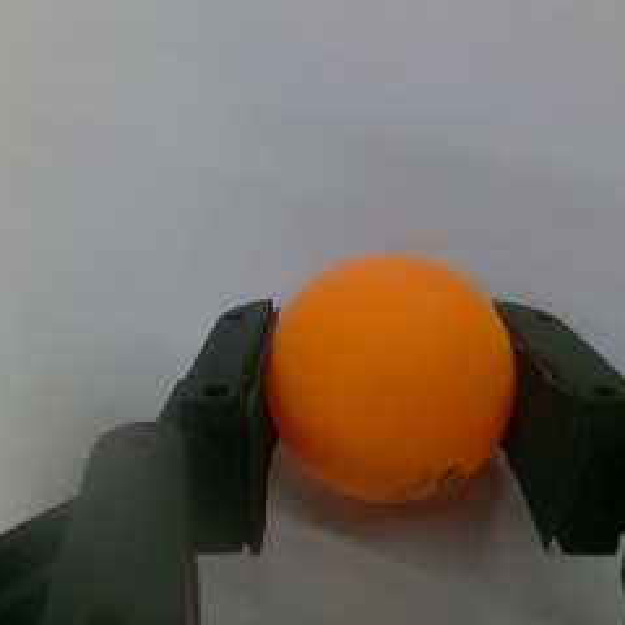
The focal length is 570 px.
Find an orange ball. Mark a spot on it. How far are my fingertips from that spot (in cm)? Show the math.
Where the fingertips would meet: at (377, 344), depth ≈ 11.2 cm
Orange ball: at (391, 371), depth ≈ 7.1 cm
Ahead = object depth − fingertip depth = 7.1 − 11.2 = -4.1 cm
Right of the fingertips ≈ -0.1 cm
Down from the fingertips ≈ 0.1 cm
Distance = √(ahead² + right² + down²) = √((-4.1)² + (-0.1)² + 0.1²) = 4.1 cm
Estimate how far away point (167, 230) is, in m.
0.13
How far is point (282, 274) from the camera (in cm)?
12.2
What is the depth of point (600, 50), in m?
0.16
